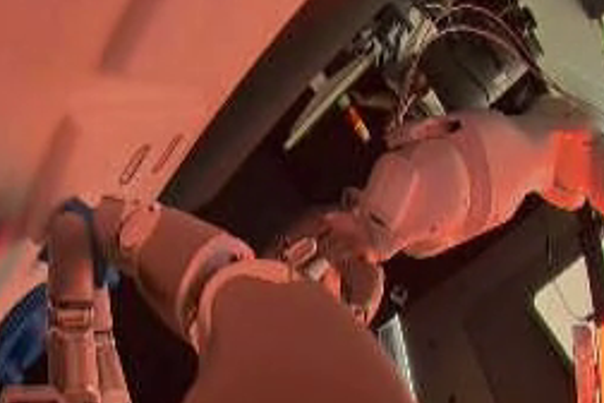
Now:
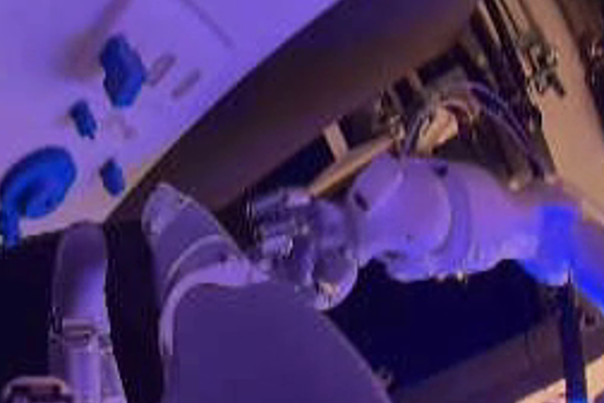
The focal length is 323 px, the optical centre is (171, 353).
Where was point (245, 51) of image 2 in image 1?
[227, 81]
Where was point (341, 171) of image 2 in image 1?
[323, 103]
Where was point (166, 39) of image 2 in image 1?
[133, 133]
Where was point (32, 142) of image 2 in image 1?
[4, 307]
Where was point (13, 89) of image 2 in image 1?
out of view
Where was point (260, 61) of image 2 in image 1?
[243, 77]
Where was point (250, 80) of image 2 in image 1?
[233, 98]
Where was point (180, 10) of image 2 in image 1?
[144, 95]
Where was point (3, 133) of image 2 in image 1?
out of view
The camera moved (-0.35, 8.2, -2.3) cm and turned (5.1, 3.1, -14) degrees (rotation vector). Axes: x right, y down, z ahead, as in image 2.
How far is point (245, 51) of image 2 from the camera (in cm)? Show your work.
Same point in image 1: (227, 81)
Lens distortion: too large to triangulate
Estimated depth ~ 20.9 cm
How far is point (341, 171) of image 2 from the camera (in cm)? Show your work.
Same point in image 1: (323, 103)
Lens distortion: too large to triangulate
Estimated depth ~ 132.7 cm
